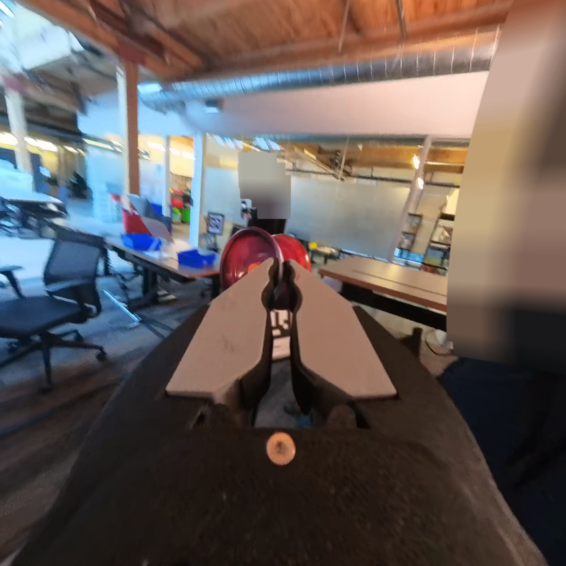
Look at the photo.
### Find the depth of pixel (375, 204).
10.4 ft.

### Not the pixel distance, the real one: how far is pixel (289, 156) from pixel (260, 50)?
5.5 ft.

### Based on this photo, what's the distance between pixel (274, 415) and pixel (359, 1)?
12.9 ft.

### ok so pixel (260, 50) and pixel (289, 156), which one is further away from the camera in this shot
Pixel (289, 156).

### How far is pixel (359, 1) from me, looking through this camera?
7.8 ft.

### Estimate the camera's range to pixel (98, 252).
5.9 ft.

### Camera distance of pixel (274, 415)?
5.6 ft.

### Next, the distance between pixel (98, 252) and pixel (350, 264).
6.1 ft.

